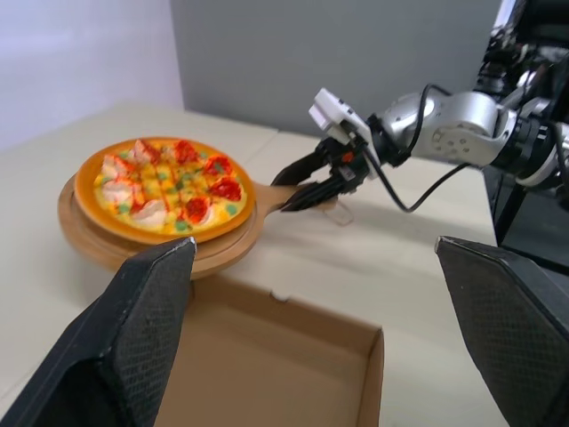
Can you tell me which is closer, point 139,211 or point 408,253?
point 139,211

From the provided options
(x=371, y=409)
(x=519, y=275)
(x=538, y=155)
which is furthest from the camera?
(x=538, y=155)

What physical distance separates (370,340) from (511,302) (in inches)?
9.88

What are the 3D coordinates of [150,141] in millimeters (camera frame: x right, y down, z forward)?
(-141, -77, 370)

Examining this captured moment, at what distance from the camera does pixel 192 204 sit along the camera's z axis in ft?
1.041

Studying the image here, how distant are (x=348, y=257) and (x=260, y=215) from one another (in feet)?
0.431

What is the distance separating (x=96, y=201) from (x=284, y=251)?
214 mm

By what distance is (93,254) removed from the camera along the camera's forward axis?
0.279 meters

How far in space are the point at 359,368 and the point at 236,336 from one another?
11.4 centimetres

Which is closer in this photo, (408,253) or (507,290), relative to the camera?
(507,290)

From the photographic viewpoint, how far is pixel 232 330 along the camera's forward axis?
0.330 metres

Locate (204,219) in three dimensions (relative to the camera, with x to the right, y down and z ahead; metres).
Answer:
(-0.070, 0.003, 0.309)

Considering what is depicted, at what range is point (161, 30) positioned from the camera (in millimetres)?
826

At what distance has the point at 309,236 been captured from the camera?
0.457 m

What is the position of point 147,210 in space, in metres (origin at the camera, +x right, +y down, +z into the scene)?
(-0.116, -0.004, 0.296)

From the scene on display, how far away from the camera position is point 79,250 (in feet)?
0.923

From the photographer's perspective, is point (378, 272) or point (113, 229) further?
point (378, 272)

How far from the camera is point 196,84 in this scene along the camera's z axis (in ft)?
2.779

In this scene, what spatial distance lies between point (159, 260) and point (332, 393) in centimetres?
25.9

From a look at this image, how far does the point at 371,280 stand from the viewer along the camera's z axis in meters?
0.401

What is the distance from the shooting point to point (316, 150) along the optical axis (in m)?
0.387

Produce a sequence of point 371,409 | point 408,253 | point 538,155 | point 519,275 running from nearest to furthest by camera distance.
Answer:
point 519,275
point 371,409
point 538,155
point 408,253
